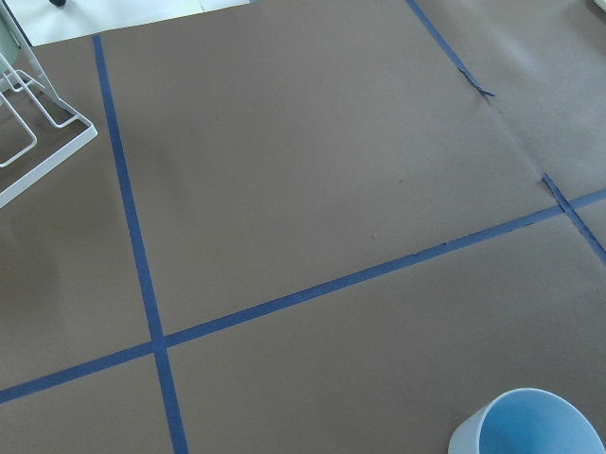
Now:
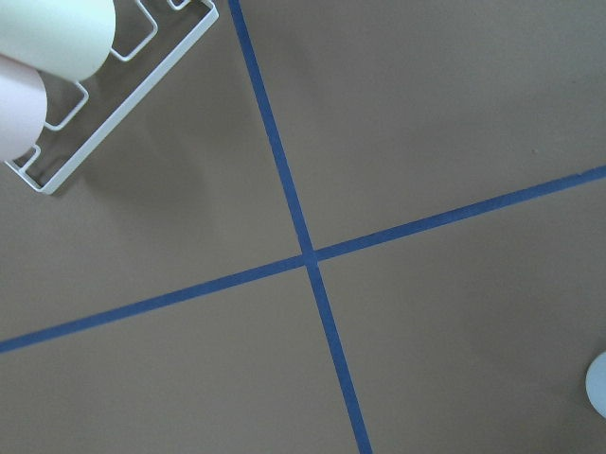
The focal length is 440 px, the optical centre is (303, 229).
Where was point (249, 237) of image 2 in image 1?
[97, 326]
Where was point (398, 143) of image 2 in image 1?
[251, 233]
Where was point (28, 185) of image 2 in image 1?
out of view
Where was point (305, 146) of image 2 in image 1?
[164, 237]
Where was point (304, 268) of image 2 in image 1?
[152, 355]
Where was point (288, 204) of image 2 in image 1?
[141, 292]
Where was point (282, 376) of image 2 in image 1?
out of view
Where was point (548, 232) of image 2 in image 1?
[393, 307]
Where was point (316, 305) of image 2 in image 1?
[161, 394]
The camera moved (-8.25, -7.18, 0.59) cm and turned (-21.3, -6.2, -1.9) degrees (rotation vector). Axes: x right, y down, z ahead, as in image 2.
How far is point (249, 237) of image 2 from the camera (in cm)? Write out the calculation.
Same point in image 1: (97, 326)
Lens distortion: small
With the camera's turn undone = (97, 326) rotated by (21.3, 6.2, 1.9) degrees = (154, 154)
Shift in x = 154 - 249 = -95 px
Pixels from centre = 154 - 303 = -149 px
Depth = (focal length * move right - pixels from centre * move ahead) / shift = (440 * (-8.25) - (-149) * 0.59) / (-95) = (-3630 - (-87.91)) / (-95) = -3542.09 / (-95) = 37.3 cm
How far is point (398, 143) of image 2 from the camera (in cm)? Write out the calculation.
Same point in image 1: (251, 233)
Lens distortion: small
With the camera's turn undone = (251, 233) rotated by (21.3, 6.2, 1.9) degrees = (300, 61)
Shift in x = 300 - 398 = -98 px
Pixels from centre = 300 - 303 = -3 px
Depth = (focal length * move right - pixels from centre * move ahead) / shift = (440 * (-8.25) - (-3) * 0.59) / (-98) = (-3630 - (-1.77)) / (-98) = -3628.23 / (-98) = 37.0 cm
